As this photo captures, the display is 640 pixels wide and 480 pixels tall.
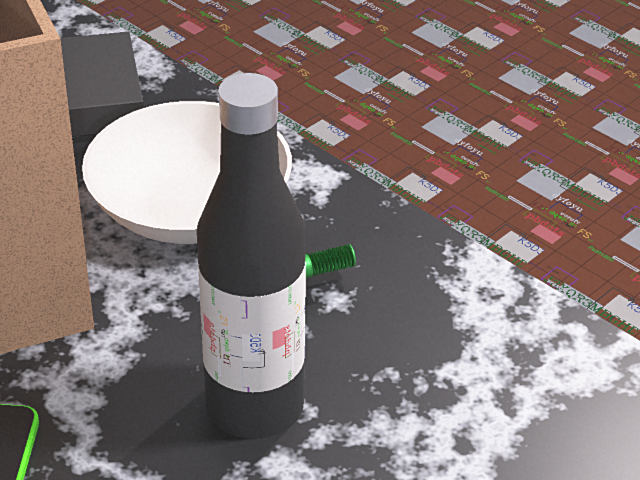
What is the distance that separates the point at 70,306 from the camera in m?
0.94

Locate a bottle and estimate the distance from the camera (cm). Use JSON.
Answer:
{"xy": [251, 272], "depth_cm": 80.9}

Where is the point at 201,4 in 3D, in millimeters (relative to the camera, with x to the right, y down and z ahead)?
(-226, -448, 2873)

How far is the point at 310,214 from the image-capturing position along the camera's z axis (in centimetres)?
105.4

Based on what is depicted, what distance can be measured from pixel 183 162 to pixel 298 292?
27.2 cm

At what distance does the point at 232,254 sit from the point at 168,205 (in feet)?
0.84

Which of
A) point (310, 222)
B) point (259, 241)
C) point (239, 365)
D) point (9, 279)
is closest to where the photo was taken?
point (259, 241)

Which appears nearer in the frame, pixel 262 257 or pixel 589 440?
pixel 262 257

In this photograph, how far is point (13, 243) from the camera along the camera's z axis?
2.939 feet

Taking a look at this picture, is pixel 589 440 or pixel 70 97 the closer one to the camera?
pixel 589 440

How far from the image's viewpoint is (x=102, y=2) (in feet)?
9.43

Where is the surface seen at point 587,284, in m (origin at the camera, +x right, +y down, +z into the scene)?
(0.406, 0.068, 2.290)

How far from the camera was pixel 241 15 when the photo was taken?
2.85 metres

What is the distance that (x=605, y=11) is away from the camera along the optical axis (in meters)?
2.87

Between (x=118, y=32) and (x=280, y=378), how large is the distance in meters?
0.41

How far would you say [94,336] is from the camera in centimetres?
95.9

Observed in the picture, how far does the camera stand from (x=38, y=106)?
0.84m

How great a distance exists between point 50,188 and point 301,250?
162 mm
